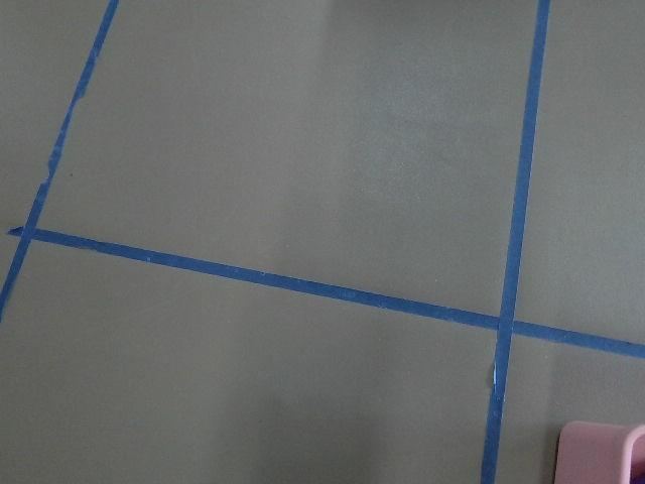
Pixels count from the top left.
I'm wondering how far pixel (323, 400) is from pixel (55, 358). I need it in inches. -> 8.6
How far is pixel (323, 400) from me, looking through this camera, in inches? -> 13.9
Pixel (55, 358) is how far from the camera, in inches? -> 14.8
